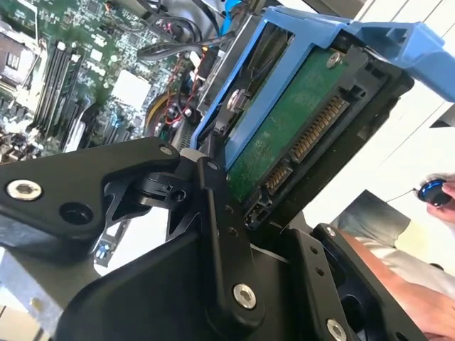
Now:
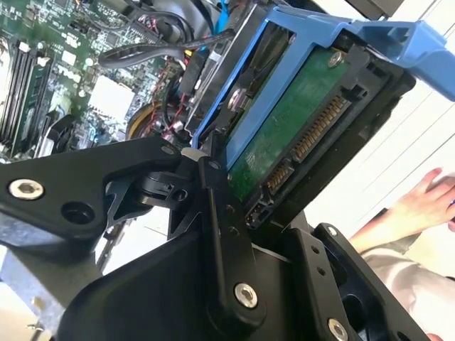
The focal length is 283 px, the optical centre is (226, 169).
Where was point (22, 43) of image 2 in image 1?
[60, 43]
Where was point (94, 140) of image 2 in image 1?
[116, 125]
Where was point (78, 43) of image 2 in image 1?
[105, 43]
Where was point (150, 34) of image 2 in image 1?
[165, 35]
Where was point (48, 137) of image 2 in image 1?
[81, 120]
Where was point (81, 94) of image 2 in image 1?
[105, 85]
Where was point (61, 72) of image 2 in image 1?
[89, 67]
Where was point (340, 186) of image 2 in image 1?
hidden
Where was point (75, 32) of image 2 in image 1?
[102, 33]
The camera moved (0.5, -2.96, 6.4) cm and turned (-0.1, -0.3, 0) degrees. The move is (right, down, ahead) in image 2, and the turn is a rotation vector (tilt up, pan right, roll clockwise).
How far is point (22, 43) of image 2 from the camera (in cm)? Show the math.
Same point in image 1: (60, 43)
Lens distortion: small
Corrected for the turn = (60, 43) rotated by (0.1, 0.3, 0) degrees = (62, 43)
Shift in x = 62 − 22 = 40 px
Pixels from centre = 62 − 226 = -164 px
Depth = (focal length × move right − pixels from centre × move ahead) / shift = (283 × 0.5 − (-164) × 6.4) / 40 = (141.5 − (-1049.6)) / 40 = 1191.1 / 40 = 29.8 cm
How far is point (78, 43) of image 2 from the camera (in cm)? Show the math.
Same point in image 1: (105, 43)
Lens distortion: small
Corrected for the turn = (105, 43) rotated by (0.1, 0.3, 0) degrees = (107, 43)
Shift in x = 107 − 78 = 29 px
Pixels from centre = 107 − 226 = -119 px
Depth = (focal length × move right − pixels from centre × move ahead) / shift = (283 × 0.5 − (-119) × 6.4) / 29 = (141.5 − (-761.6)) / 29 = 903.1 / 29 = 31.1 cm
